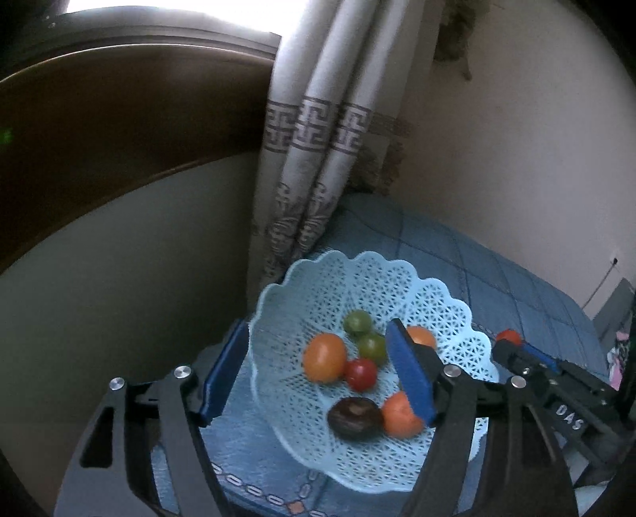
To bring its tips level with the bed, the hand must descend 8 centimeters.
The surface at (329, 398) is 0 centimeters above the bed.
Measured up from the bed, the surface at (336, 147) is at 14 centimeters.
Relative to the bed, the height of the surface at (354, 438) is 2 centimeters.
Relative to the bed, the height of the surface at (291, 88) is 19 centimeters.
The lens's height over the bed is 19 centimeters.
